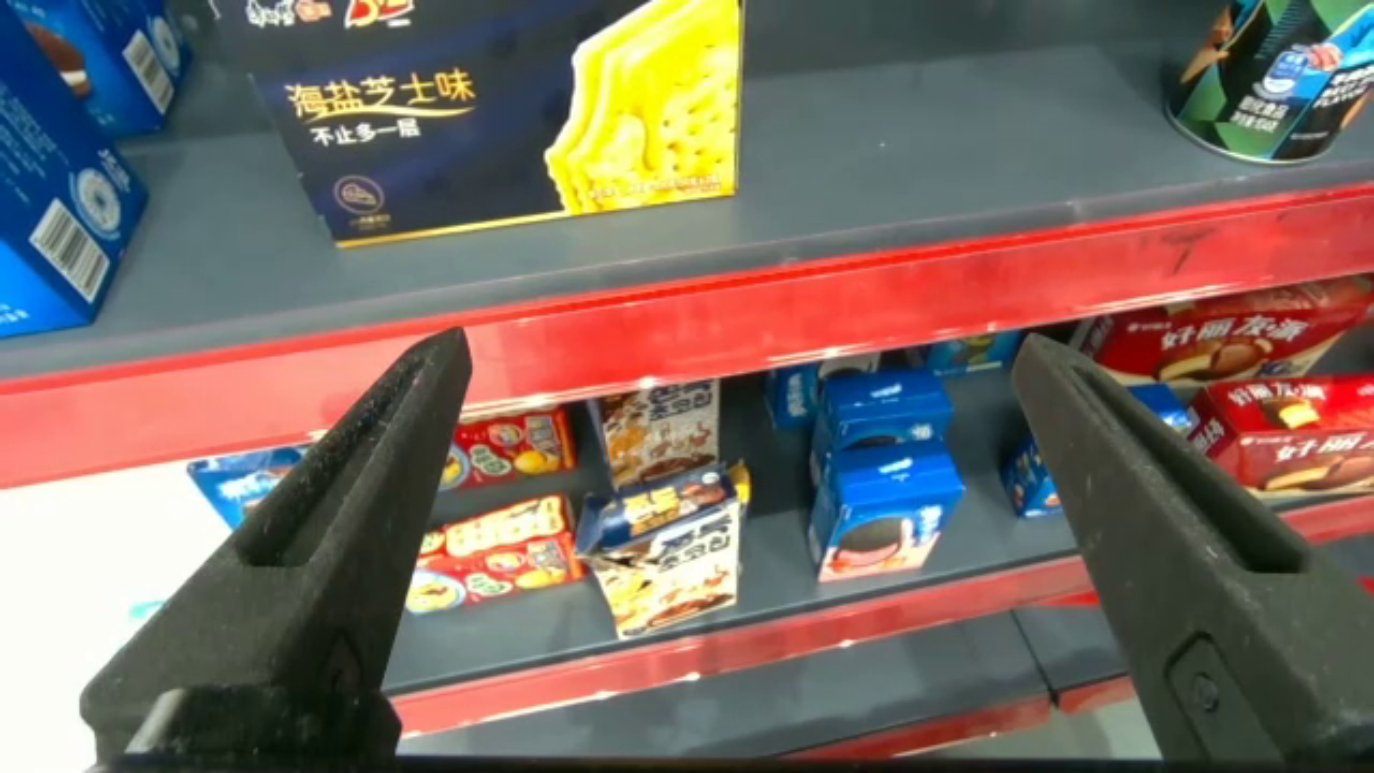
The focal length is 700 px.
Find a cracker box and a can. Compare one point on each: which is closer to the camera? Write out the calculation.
Cracker box: pixel (479, 114), depth ≈ 24.4 cm
Can: pixel (1272, 95), depth ≈ 28.3 cm
Comparison: 24.4 < 28.3
Closer: cracker box
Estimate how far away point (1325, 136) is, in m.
0.291
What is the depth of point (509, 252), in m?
0.271
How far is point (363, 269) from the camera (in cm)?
26.6
